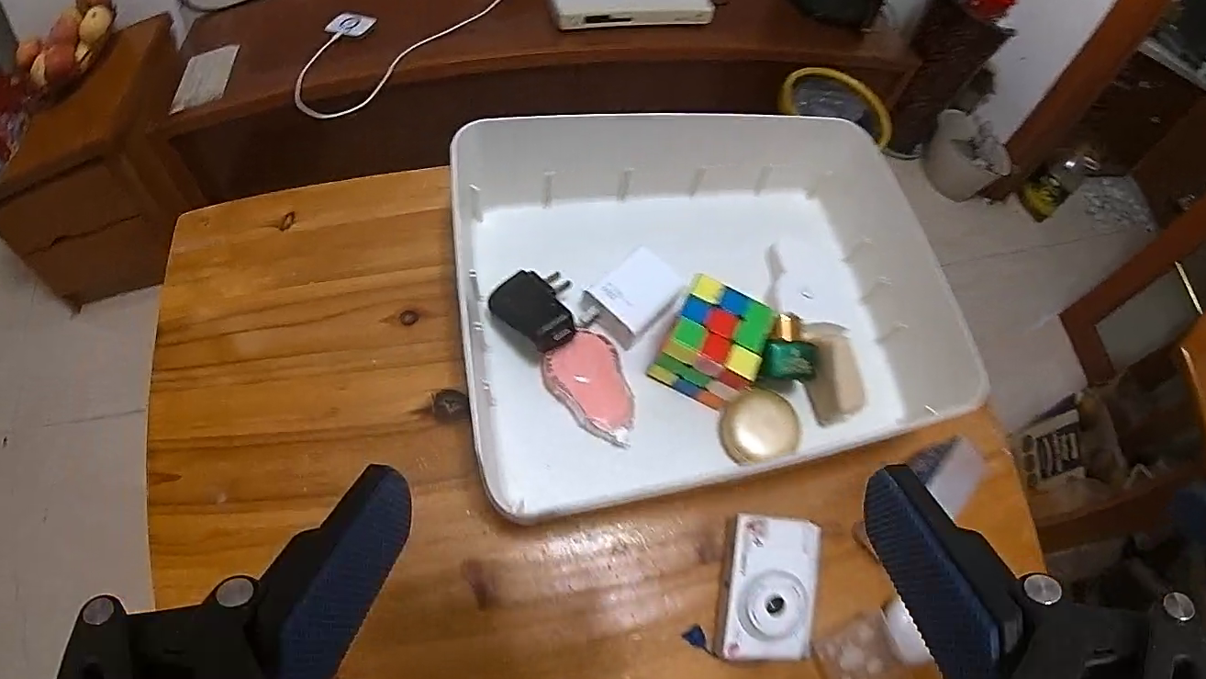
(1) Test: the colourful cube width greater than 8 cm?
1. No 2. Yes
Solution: 1
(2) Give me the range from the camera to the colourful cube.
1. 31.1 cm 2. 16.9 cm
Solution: 1
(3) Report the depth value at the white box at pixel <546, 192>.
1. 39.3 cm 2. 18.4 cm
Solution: 1
